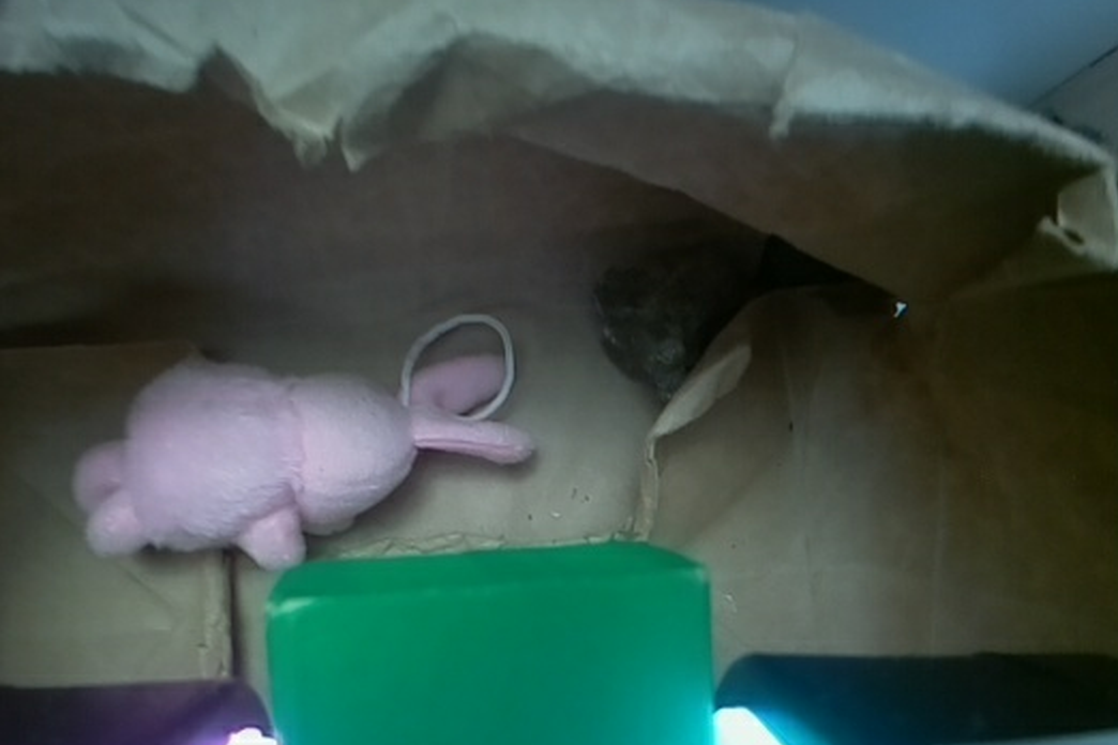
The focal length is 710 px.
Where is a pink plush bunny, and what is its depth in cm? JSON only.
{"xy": [251, 457], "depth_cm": 16.6}
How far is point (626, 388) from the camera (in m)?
0.214
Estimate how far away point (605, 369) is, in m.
0.215
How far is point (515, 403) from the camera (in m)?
0.211
